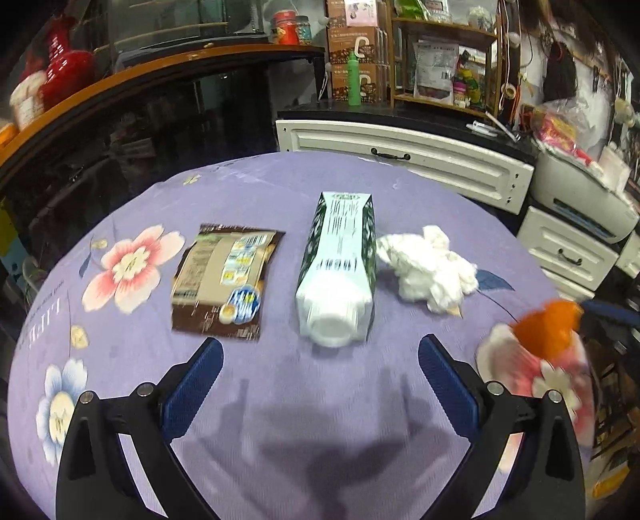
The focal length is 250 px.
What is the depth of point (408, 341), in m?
0.158
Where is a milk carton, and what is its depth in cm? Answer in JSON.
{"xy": [336, 282], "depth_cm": 14.0}
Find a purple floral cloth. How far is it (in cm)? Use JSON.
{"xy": [299, 430], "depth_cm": 12.1}
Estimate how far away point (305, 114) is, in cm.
65.6
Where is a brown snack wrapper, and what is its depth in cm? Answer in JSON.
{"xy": [219, 282], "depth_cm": 19.3}
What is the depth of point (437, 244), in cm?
16.0
